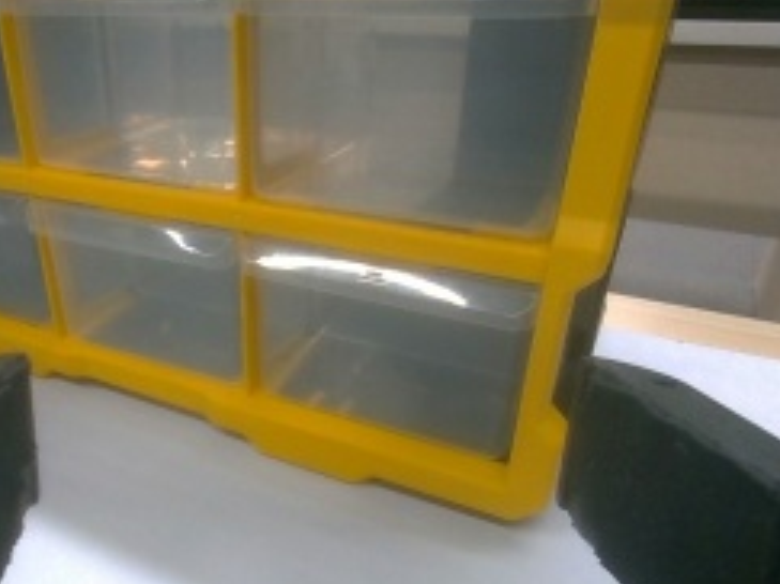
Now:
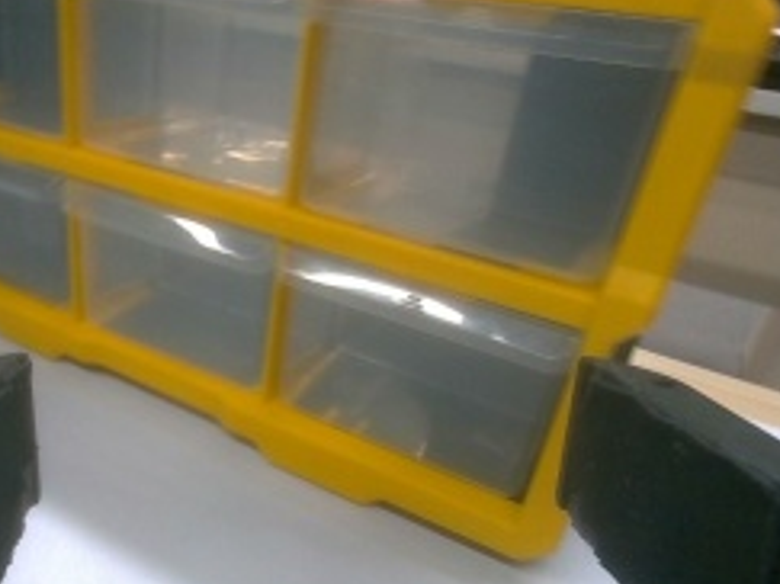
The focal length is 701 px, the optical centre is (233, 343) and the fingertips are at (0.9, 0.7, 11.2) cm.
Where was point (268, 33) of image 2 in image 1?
[211, 30]
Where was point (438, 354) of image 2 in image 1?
[412, 326]
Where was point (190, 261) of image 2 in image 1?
[161, 264]
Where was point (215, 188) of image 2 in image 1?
[172, 190]
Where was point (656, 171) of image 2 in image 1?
[588, 118]
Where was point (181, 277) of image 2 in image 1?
[155, 281]
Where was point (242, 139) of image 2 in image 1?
[203, 138]
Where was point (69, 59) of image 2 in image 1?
[15, 82]
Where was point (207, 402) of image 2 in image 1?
[193, 401]
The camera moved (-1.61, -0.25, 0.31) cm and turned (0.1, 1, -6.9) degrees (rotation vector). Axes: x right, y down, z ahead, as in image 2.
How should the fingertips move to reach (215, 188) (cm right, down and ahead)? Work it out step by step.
In image 1: (172, 190)
Lens distortion: small
Without the rotation = (172, 190) rotated by (-0.1, -1, 6.9) degrees = (178, 184)
Disparity in x = 178 - 215 = -37 px
Pixels from centre = 178 - 233 = -55 px
Depth = (focal length * move right - pixels from centre * move ahead) / disparity = (701 * (-1.61) - (-55) * 0.31) / (-37) = (-1128.61 - (-17.05)) / (-37) = -1111.56 / (-37) = 30.0 cm
Right of the camera = (x - centre x) * depth / focal length = (215 - 233) * 30.0 / 701 = -0.8 cm
Down from the camera = (y - centre y) * depth / focal length = (188 - 343) * 30.0 / 701 = -6.6 cm
From the fingertips = (right, down, depth) - fingertips = (-0.8, -6.6, 30.0) - (0.9, 0.7, 11.2) = (-1.7, -7.3, 18.8) cm
Between the fingers? no
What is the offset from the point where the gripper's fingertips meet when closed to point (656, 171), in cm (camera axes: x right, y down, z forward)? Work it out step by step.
In image 1: (588, 118)
Lens distortion: small
Without the rotation = (588, 118) rotated by (-0.1, -1, 6.9) degrees = (597, 164)
Disparity in x = 597 - 656 = -59 px
Pixels from centre = 597 - 233 = 364 px
Depth = (focal length * move right - pixels from centre * move ahead) / disparity = (701 * (-1.61) - 364 * 0.31) / (-59) = (-1128.61 - 112.84) / (-59) = -1241.45 / (-59) = 21.0 cm
Right of the camera = (x - centre x) * depth / focal length = (656 - 233) * 21.0 / 701 = 12.7 cm
Down from the camera = (y - centre y) * depth / focal length = (171 - 343) * 21.0 / 701 = -5.2 cm
From the fingertips = (right, down, depth) - fingertips = (12.7, -5.2, 21.0) - (0.9, 0.7, 11.2) = (11.8, -5.9, 9.8) cm
Between the fingers? no
